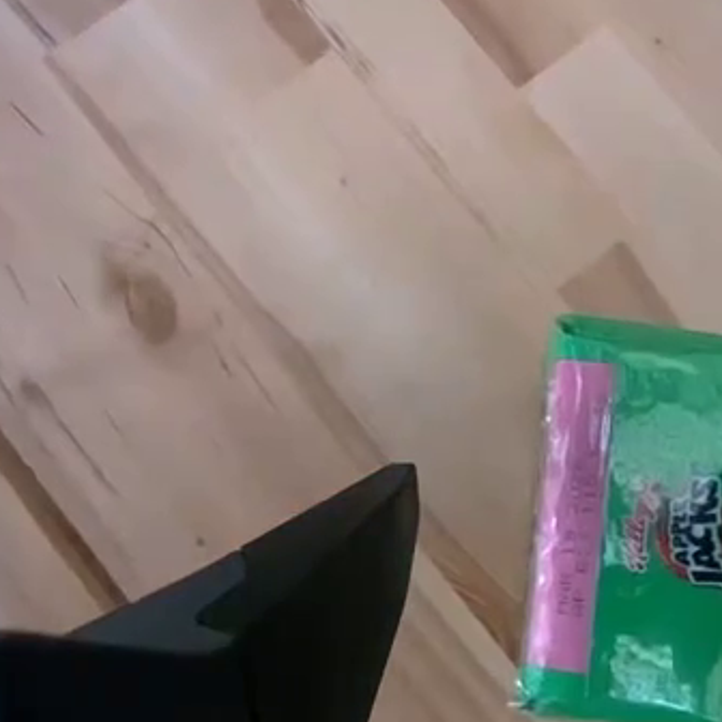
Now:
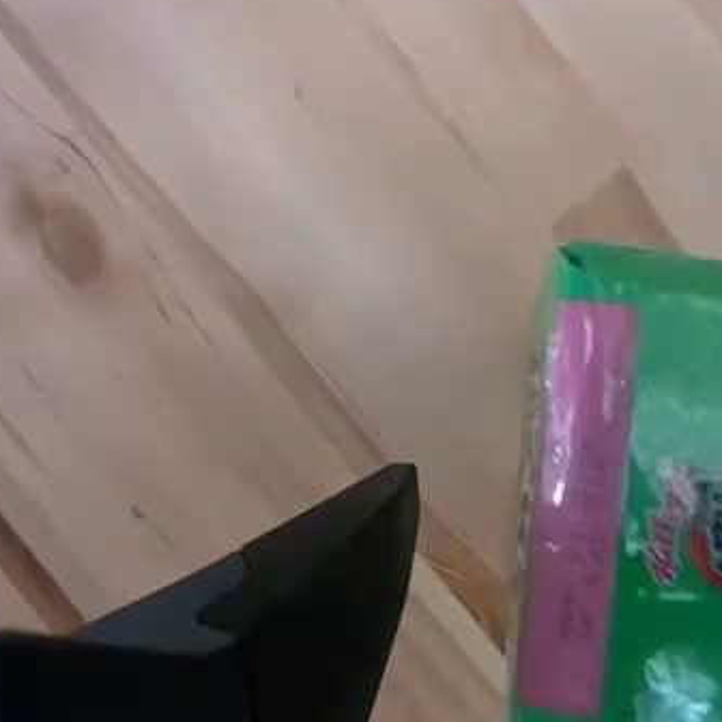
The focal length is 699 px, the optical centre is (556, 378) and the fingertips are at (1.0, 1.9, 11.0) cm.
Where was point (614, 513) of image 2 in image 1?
[597, 518]
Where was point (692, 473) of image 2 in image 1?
[657, 488]
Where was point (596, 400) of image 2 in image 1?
[584, 433]
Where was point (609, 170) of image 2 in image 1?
[608, 244]
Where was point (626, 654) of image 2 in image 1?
[608, 624]
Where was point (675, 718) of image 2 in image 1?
[645, 673]
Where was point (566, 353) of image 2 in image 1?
[562, 398]
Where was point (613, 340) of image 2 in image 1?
[597, 389]
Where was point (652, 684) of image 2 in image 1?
[627, 647]
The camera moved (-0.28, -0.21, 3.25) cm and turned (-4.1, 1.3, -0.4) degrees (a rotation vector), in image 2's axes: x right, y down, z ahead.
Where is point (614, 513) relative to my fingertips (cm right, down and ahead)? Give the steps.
In image 1: (597, 518)
Lens distortion: small
With the camera's turn undone = (597, 518) rotated by (4.1, -1.3, 0.4) degrees = (580, 467)
Shift in y = 467 - 513 = -46 px
Pixels from centre = 467 - 378 = 89 px
Depth = (focal length * move down - pixels from centre * move ahead) / shift = (699 * (-0.21) - 89 * 3.25) / (-46) = (-146.79 - 289.25) / (-46) = -436.04 / (-46) = 9.5 cm
Right of the camera = (x - centre x) * depth / focal length = (614 - 556) * 9.5 / 699 = 0.8 cm
Down from the camera = (y - centre y) * depth / focal length = (513 - 378) * 9.5 / 699 = 1.8 cm
Offset = (right, down, depth) - fingertips = (0.8, 1.8, 9.5) - (1.0, 1.9, 11.0) = (-0.2, -0.1, -1.5) cm
Is that point where the fingertips would close? yes
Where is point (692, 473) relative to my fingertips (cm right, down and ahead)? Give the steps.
In image 1: (657, 488)
Lens distortion: small
With the camera's turn undone = (657, 488) rotated by (4.1, -1.3, 0.4) degrees = (639, 438)
Shift in x = 639 - 692 = -53 px
Pixels from centre = 639 - 556 = 83 px
Depth = (focal length * move right - pixels from centre * move ahead) / shift = (699 * (-0.28) - 83 * 3.25) / (-53) = (-195.72 - 269.75) / (-53) = -465.47 / (-53) = 8.8 cm
Right of the camera = (x - centre x) * depth / focal length = (692 - 556) * 8.8 / 699 = 1.7 cm
Down from the camera = (y - centre y) * depth / focal length = (473 - 378) * 8.8 / 699 = 1.2 cm
Offset = (right, down, depth) - fingertips = (1.7, 1.2, 8.8) - (1.0, 1.9, 11.0) = (0.7, -0.7, -2.2) cm
Is that point where the fingertips would close? maybe
